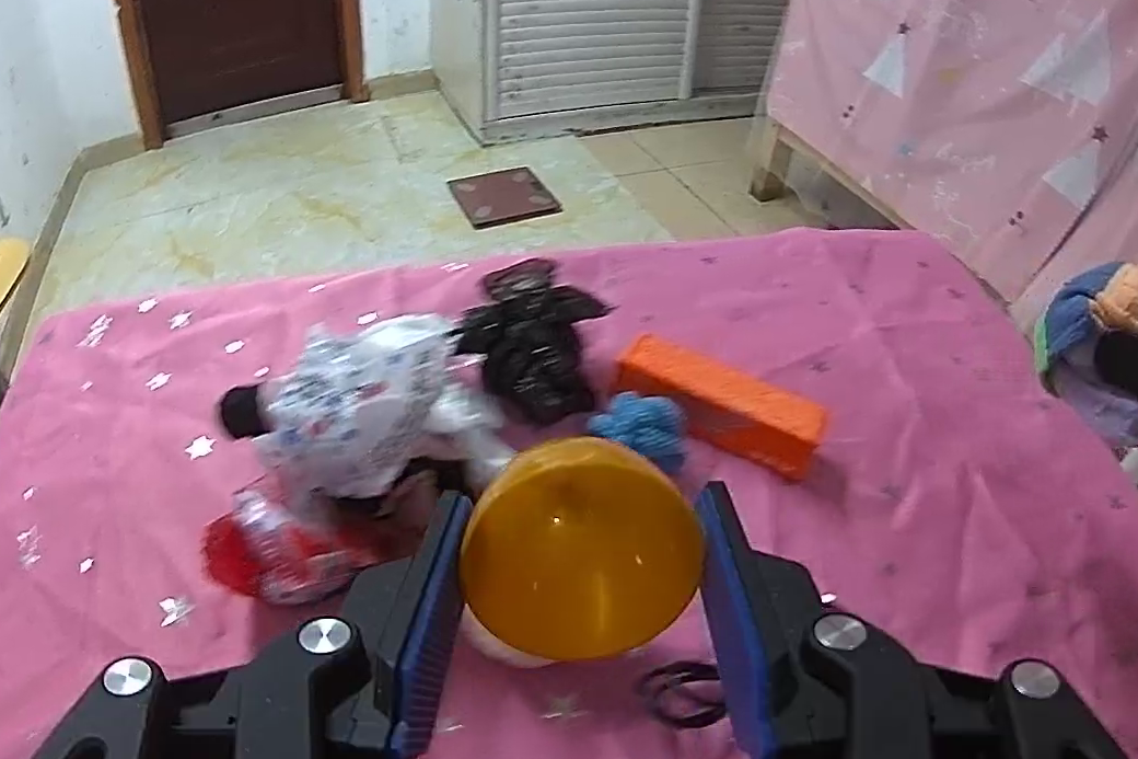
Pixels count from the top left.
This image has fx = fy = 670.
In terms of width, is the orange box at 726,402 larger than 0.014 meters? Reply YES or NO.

YES

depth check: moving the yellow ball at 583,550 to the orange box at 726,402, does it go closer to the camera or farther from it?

farther

